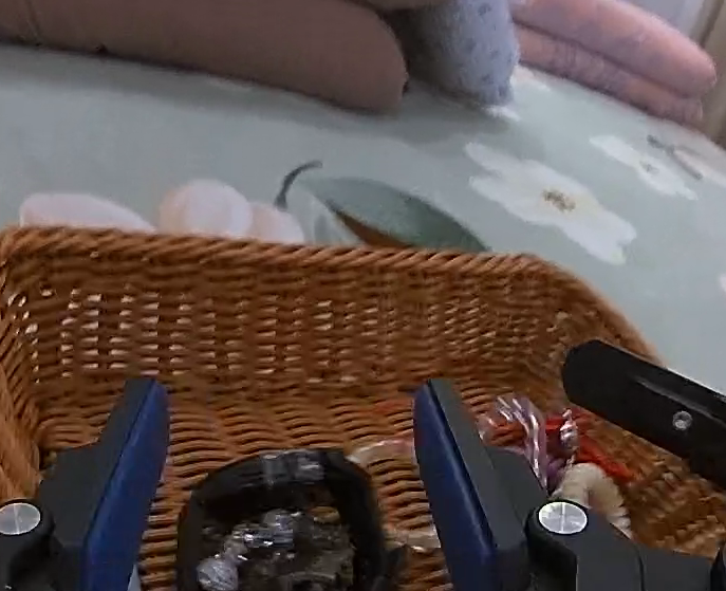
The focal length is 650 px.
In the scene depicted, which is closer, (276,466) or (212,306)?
(276,466)

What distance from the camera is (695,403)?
0.146 m

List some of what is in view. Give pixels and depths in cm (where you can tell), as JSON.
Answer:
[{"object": "woven wicker basket", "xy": [15, 335], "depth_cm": 19.5}, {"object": "black bracelet", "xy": [353, 483]}]

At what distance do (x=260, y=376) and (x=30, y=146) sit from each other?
234 millimetres

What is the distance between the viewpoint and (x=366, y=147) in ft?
1.832

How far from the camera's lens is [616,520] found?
247mm

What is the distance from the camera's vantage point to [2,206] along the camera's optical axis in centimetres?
30.9

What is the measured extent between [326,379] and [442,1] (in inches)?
19.88

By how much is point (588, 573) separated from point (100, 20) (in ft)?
1.801

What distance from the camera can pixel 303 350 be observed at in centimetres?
26.8

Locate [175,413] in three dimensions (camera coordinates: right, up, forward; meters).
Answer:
(-0.069, -0.046, 0.237)

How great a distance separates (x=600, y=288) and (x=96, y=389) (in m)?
0.392

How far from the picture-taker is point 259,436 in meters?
0.243

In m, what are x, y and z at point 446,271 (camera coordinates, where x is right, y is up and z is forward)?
(0.037, 0.010, 0.291)

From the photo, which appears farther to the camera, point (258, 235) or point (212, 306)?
point (258, 235)

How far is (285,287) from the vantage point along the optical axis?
9.99 inches

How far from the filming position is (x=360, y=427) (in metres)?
0.266

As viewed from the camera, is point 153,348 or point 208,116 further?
point 208,116
